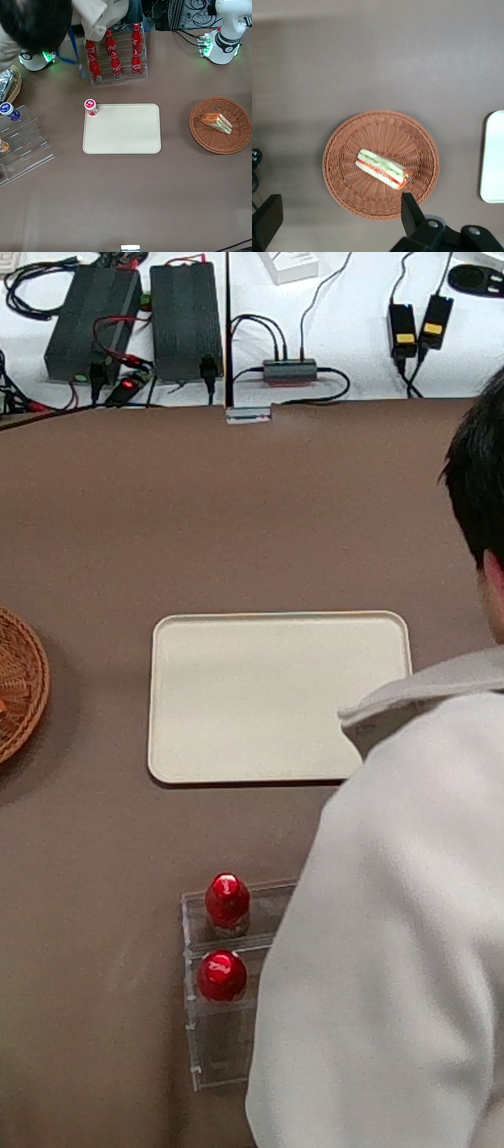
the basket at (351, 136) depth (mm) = 538
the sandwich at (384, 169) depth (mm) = 470
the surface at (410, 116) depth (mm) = 549
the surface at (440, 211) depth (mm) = 607
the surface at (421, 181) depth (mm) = 554
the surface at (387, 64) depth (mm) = 523
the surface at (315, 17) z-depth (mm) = 495
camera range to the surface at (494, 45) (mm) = 526
